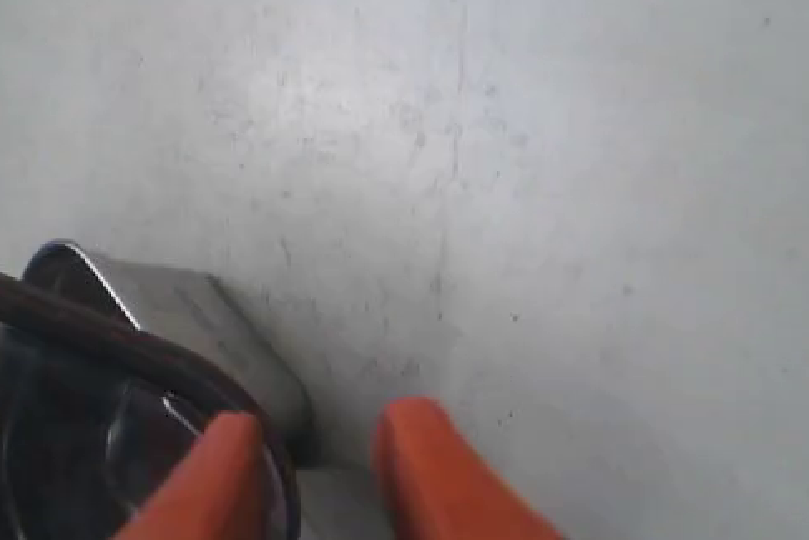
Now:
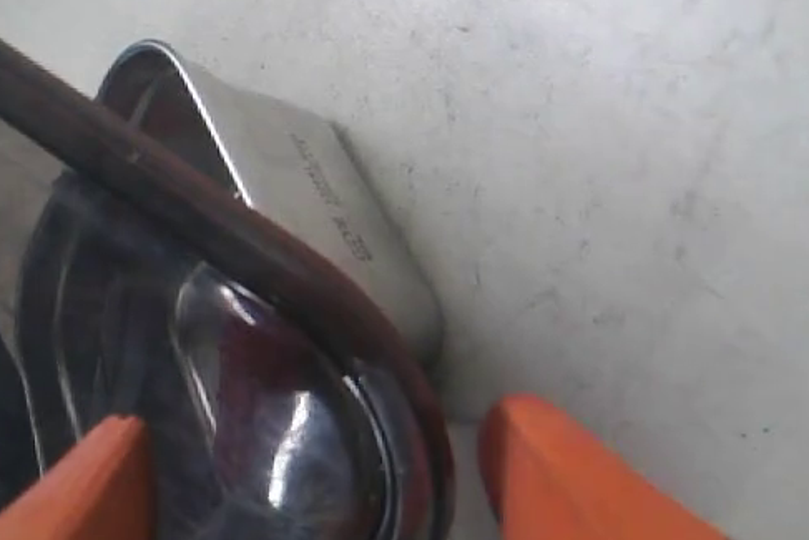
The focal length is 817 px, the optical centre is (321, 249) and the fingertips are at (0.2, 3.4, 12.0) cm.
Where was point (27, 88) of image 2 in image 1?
out of view
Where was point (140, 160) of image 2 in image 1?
[65, 316]
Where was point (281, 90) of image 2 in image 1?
[164, 258]
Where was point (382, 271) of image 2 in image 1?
[257, 373]
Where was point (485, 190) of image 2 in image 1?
[319, 300]
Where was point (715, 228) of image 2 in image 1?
[454, 295]
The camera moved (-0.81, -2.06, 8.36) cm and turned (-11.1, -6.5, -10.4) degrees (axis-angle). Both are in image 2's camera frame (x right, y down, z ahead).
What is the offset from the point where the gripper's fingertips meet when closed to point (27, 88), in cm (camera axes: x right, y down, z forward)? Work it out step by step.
Match in image 1: out of view, so can't triangulate
Depth ≈ 12.7 cm
Right of the camera = (x - centre x) · depth / focal length = (27 - 321) · 12.7 / 817 = -4.6 cm
Down from the camera = (y - centre y) · depth / focal length = (88 - 249) · 12.7 / 817 = -2.5 cm
From the fingertips = (right, down, depth) - fingertips = (-4.6, -2.5, 12.7) - (0.2, 3.4, 12.0) = (-4.8, -5.9, 0.7) cm
Between the fingers? no
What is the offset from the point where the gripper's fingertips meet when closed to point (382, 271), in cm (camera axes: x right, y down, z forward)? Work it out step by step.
Match in image 1: (257, 373)
Lens distortion: small
With the camera's turn undone = (257, 373) rotated by (11.1, 6.5, 10.4) degrees = (343, 209)
Parallax in y = 209 - 271 = -62 px
Pixels from centre = 209 - 249 = -40 px
Depth = (focal length · move down - pixels from centre · move ahead) / parallax = (817 · (-2.06) - (-40) · 8.36) / (-62) = (-1683.02 - (-334.4)) / (-62) = -1348.62 / (-62) = 21.8 cm
Right of the camera = (x - centre x) · depth / focal length = (382 - 321) · 21.8 / 817 = 1.6 cm
Down from the camera = (y - centre y) · depth / focal length = (271 - 249) · 21.8 / 817 = 0.6 cm
From the fingertips = (right, down, depth) - fingertips = (1.6, 0.6, 21.8) - (0.2, 3.4, 12.0) = (1.4, -2.8, 9.8) cm
Between the fingers? no
